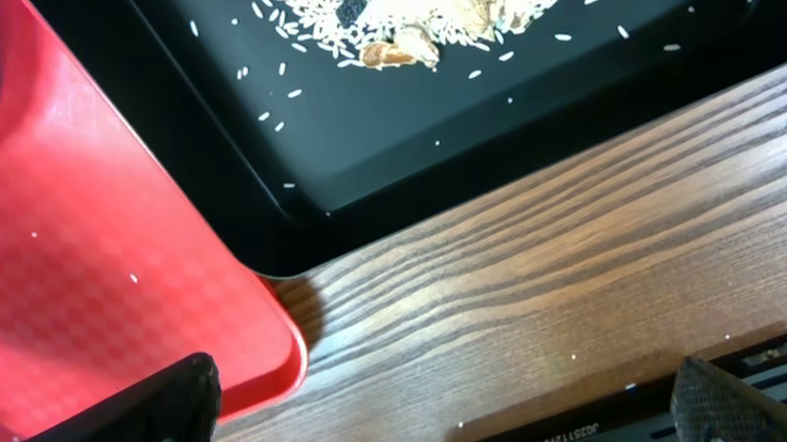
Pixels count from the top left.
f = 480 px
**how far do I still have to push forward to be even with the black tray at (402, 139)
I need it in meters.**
0.154 meters

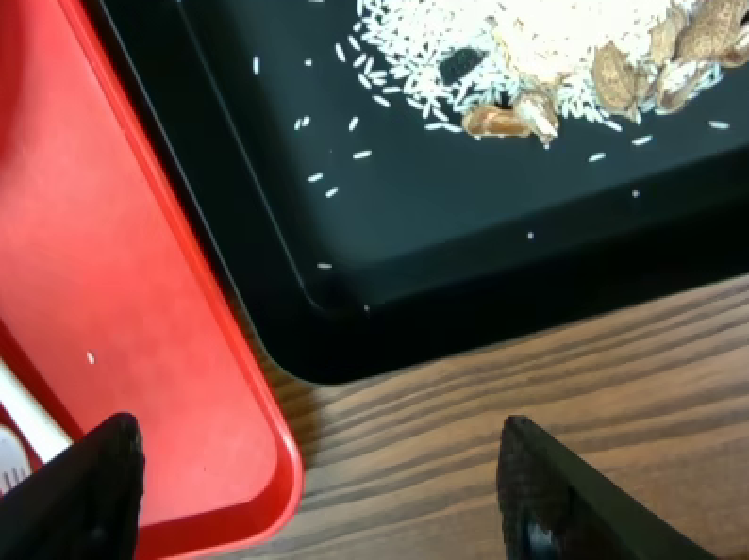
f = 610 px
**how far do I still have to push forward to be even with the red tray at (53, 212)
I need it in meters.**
0.173 meters

